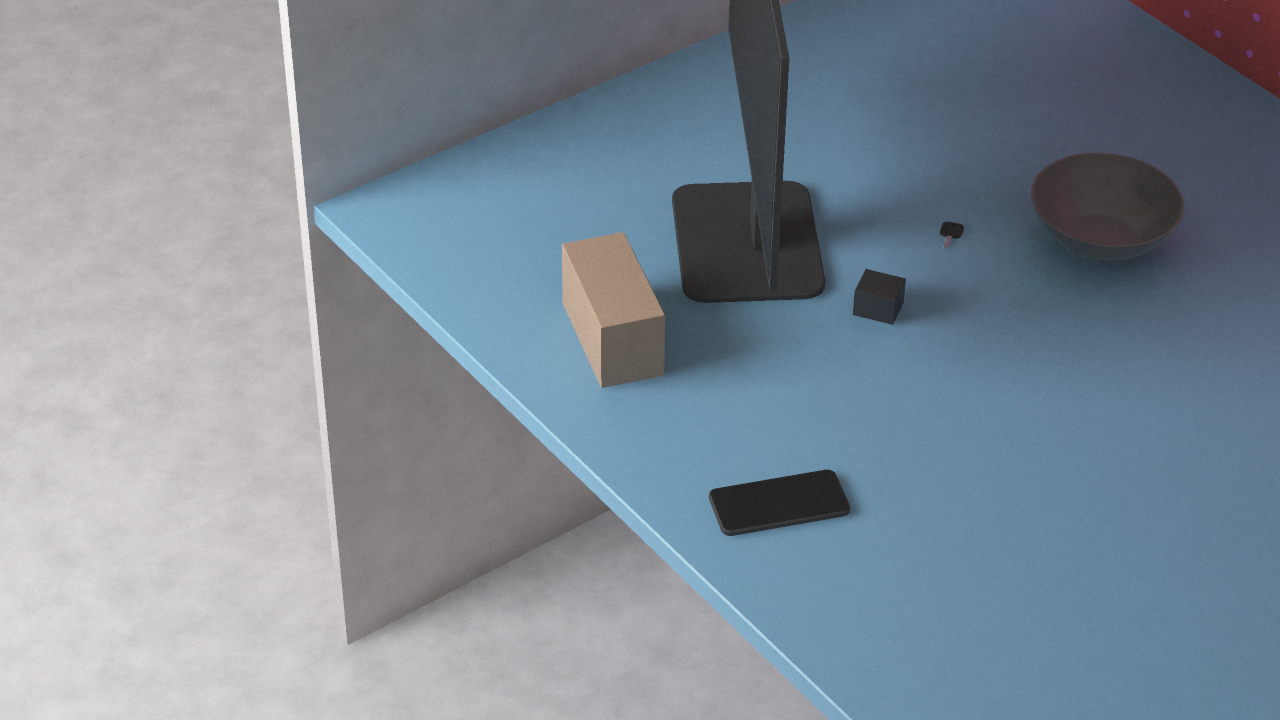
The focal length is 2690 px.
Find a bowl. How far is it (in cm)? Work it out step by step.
Pixel: (1106, 205)
Endpoints: (1033, 207), (1183, 207)
Size in the image = 1183 − 1033 = 150 px
True size ≈ 17.9 cm
Distance = focal length × true size ÷ size in the image = 2690 × 17.9 ÷ 150 = 321.0 cm
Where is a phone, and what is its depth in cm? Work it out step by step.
Pixel: (779, 502)
Endpoints: (714, 513), (843, 491)
Size in the image = √((843 − 714)² + (513 − 491)²) = 131 px
True size ≈ 14.5 cm
Distance = focal length × true size ÷ size in the image = 2690 × 14.5 ÷ 131 = 297.7 cm
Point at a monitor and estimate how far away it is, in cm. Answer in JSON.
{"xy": [738, 207], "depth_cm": 329.8}
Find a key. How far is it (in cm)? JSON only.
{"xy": [951, 232], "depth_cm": 327.5}
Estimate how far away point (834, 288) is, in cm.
319.9
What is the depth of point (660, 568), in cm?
394.6
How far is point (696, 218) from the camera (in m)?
3.281
